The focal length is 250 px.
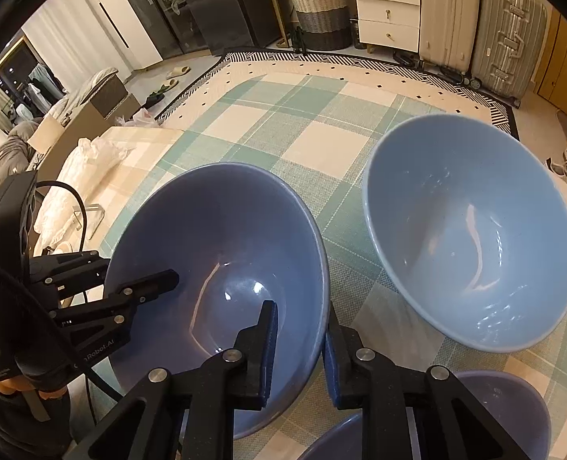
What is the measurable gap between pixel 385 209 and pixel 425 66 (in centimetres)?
162.6

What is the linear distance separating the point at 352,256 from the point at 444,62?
1.603m

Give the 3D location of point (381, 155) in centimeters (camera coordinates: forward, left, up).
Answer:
(14.4, -6.2, 4.9)

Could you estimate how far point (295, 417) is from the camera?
0.172m

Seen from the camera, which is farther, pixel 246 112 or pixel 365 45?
pixel 365 45

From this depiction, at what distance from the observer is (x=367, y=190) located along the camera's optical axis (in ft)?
0.437

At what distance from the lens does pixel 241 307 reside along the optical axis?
186 millimetres

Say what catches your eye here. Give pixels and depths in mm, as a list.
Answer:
- light blue bowl (468, 235): 173 mm
- large dark blue bowl (220, 267): 198 mm

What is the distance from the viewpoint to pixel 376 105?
29.8 cm

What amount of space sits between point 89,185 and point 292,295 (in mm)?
711

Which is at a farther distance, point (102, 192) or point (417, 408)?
point (102, 192)

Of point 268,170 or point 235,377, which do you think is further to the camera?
point 268,170

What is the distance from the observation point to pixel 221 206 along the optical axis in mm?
177

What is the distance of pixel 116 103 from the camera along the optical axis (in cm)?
124.6

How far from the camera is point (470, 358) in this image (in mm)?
144

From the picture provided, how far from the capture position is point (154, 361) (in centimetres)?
14.7

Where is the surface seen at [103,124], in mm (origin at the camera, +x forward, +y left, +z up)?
(901, 904, 545)

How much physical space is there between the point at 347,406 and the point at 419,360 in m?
0.143
